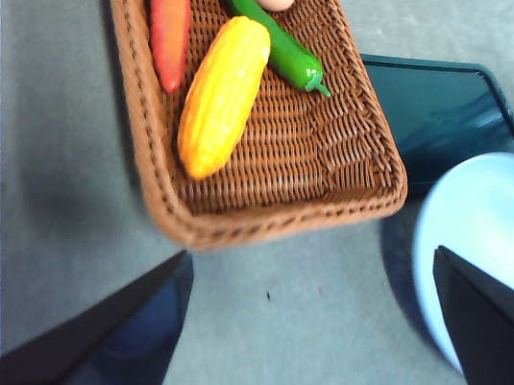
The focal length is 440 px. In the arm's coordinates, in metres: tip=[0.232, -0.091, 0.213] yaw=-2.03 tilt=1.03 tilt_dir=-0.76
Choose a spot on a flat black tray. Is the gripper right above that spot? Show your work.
Flat black tray: pixel (443, 116)
Spot straight below the gripper: (176, 367)
Error right in the image ≈ 0.253 m
Error up in the image ≈ 0.278 m
Image right, in the arm's axes = (cos(yaw), sin(yaw)) = (cos(-2.03), sin(-2.03)) = (-0.443, -0.896)
Image up, in the arm's axes = (-sin(yaw), cos(yaw)) = (0.896, -0.443)
Move = error right · image right + error up · image up = 0.253 · (-0.443, -0.896) + 0.278 · (0.896, -0.443) = (0.137, -0.350) m
New position = tip + move = (0.232, -0.091) + (0.137, -0.350) = (0.369, -0.441) m
Distance to move = √(0.137² + (-0.350)²) = 0.376 m
Lined up (within 0.02 m)? 0.376 ≥ 0.02, so no
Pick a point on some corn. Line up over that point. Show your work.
Corn: pixel (222, 95)
Spot straight below the gripper: (176, 367)
Error right in the image ≈ -0.011 m, after correcting for the viewing angle (in raw pixels, the point is right of the landing spot)
Error up in the image ≈ 0.162 m
Image right, in the arm's axes = (cos(yaw), sin(yaw)) = (cos(-2.03), sin(-2.03)) = (-0.443, -0.896)
Image up, in the arm's axes = (-sin(yaw), cos(yaw)) = (0.896, -0.443)
Move = error right · image right + error up · image up = -0.011 · (-0.443, -0.896) + 0.162 · (0.896, -0.443) = (0.150, -0.062) m
New position = tip + move = (0.232, -0.091) + (0.150, -0.062) = (0.382, -0.153) m
Distance to move = √(0.150² + (-0.062)²) = 0.162 m
Already lined up (within 0.02 m)? 0.162 ≥ 0.02, so no
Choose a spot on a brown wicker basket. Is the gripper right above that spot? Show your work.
Brown wicker basket: pixel (288, 213)
Spot straight below the gripper: (176, 367)
Error right in the image ≈ 0.042 m
Error up in the image ≈ 0.082 m
Image right, in the arm's axes = (cos(yaw), sin(yaw)) = (cos(-2.03), sin(-2.03)) = (-0.443, -0.896)
Image up, in the arm's axes = (-sin(yaw), cos(yaw)) = (0.896, -0.443)
Move = error right · image right + error up · image up = 0.042 · (-0.443, -0.896) + 0.082 · (0.896, -0.443) = (0.055, -0.074) m
New position = tip + move = (0.232, -0.091) + (0.055, -0.074) = (0.287, -0.165) m
Distance to move = √(0.055² + (-0.074)²) = 0.092 m
Lined up (within 0.02 m)? 0.092 ≥ 0.02, so no
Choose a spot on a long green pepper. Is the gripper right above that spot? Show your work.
Long green pepper: pixel (274, 40)
Spot straight below the gripper: (176, 367)
Error right in the image ≈ 0.027 m
Error up in the image ≈ 0.250 m
Image right, in the arm's axes = (cos(yaw), sin(yaw)) = (cos(-2.03), sin(-2.03)) = (-0.443, -0.896)
Image up, in the arm's axes = (-sin(yaw), cos(yaw)) = (0.896, -0.443)
Move = error right · image right + error up · image up = 0.027 · (-0.443, -0.896) + 0.250 · (0.896, -0.443) = (0.212, -0.135) m
New position = tip + move = (0.232, -0.091) + (0.212, -0.135) = (0.444, -0.226) m
Distance to move = √(0.212² + (-0.135)²) = 0.251 m
Lined up (within 0.02 m)? 0.251 ≥ 0.02, so no
